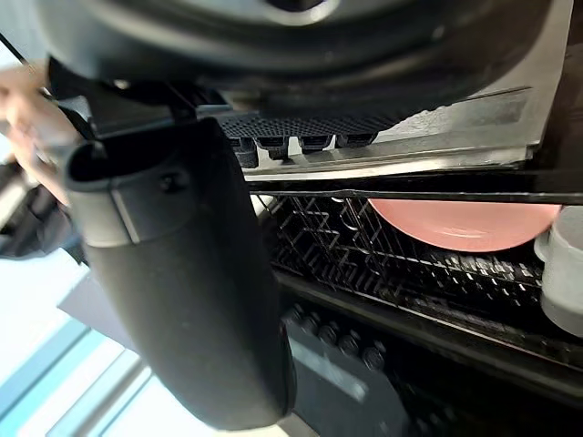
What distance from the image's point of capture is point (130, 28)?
4.1 centimetres

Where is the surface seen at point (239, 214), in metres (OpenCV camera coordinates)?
(-0.013, -0.002, 0.062)

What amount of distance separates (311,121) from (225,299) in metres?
0.047

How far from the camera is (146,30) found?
4.1cm

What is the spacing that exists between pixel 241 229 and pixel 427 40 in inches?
1.92

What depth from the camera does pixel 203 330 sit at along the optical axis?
0.063 meters

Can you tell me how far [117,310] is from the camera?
62 millimetres

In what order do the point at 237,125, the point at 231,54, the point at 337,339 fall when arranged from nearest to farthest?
the point at 231,54 → the point at 237,125 → the point at 337,339

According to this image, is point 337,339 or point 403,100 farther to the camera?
point 337,339

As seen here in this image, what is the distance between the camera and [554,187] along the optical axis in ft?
0.341

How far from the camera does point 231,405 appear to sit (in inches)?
3.02

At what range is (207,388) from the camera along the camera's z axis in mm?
72

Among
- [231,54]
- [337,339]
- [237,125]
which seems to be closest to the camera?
[231,54]

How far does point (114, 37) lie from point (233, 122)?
28 millimetres

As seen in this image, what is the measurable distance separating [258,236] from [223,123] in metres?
0.029

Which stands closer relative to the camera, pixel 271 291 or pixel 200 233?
pixel 200 233

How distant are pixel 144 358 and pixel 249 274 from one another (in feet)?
0.108

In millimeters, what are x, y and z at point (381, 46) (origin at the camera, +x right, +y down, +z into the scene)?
(14, -29, 45)

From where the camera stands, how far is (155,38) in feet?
0.137

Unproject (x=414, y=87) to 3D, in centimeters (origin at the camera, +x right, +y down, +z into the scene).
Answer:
(2.2, -2.6, 5.2)

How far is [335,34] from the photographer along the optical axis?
0.143 feet

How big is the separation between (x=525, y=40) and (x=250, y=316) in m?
0.081
